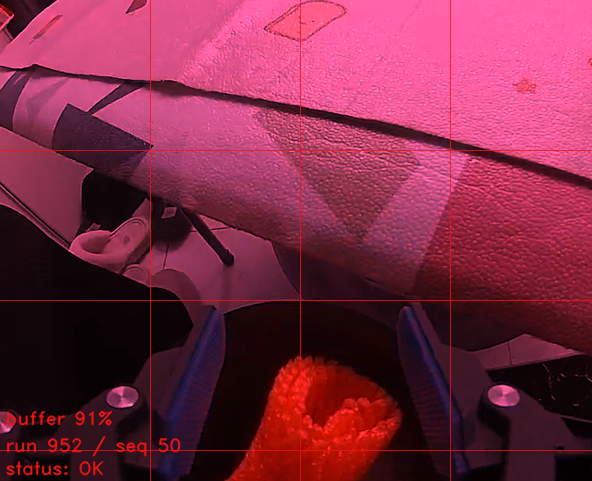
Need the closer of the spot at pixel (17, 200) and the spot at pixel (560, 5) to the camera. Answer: the spot at pixel (560, 5)
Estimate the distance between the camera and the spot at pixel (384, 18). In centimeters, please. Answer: 21 cm
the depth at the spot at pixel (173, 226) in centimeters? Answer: 83 cm
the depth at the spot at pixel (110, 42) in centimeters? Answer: 30 cm
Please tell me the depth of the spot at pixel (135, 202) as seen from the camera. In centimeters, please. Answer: 88 cm
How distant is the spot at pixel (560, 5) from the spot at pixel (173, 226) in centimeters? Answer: 76 cm
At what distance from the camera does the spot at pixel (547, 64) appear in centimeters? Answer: 17 cm
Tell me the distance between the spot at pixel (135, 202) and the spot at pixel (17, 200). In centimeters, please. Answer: 27 cm
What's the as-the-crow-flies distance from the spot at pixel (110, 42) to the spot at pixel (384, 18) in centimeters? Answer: 23 cm
